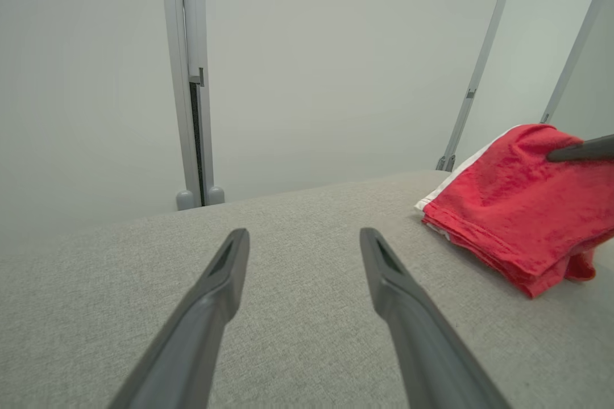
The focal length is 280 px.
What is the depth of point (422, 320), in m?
0.07
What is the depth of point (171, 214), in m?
0.33
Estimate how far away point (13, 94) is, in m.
0.42
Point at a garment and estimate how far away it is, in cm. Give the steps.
Pixel: (529, 209)
Edges: (478, 152), (592, 257)
Span in pixels = √((592 - 478)² + (257 - 152)²) = 155 px
Actual span ≈ 15.7 cm
Depth = focal length · actual span / span in pixels = 280 · 15.7 / 155 = 28.4 cm
